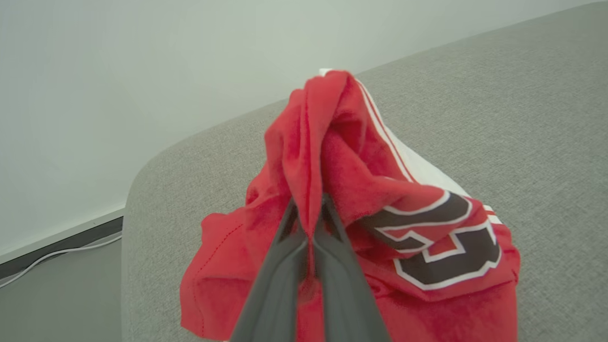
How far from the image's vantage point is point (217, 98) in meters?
0.53

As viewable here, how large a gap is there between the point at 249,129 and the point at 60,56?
1.362 ft

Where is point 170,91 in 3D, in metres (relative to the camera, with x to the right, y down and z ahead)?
(-0.256, -0.153, 0.536)

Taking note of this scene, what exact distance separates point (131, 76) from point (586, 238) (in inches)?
24.73

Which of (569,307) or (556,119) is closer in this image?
(569,307)

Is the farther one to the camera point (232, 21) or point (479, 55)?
point (232, 21)

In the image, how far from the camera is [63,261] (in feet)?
1.84

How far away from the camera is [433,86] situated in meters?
0.28

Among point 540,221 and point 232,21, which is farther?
point 232,21

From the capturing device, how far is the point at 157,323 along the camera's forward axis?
6.39 inches

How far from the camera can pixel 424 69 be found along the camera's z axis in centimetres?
30.5

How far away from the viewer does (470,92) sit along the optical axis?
263 millimetres

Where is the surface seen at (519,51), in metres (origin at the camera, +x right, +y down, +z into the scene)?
(0.241, -0.133, 0.309)

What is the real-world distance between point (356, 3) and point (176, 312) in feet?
1.80

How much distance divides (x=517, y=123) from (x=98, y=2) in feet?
1.88

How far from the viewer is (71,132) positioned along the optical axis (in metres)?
0.49

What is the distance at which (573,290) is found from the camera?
0.468ft
